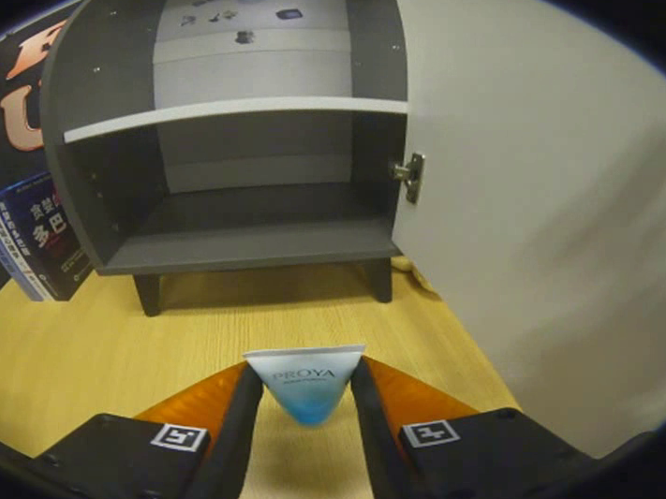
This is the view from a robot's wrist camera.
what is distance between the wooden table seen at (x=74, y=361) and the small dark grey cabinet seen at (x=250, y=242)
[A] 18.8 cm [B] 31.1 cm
B
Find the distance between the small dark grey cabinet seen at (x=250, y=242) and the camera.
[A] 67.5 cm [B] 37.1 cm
B
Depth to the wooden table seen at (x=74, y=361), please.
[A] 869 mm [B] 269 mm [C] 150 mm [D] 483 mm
B
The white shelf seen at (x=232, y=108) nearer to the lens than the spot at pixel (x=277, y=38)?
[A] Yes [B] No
A
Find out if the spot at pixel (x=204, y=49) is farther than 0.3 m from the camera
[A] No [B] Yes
B
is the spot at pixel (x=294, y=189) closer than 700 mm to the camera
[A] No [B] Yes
B
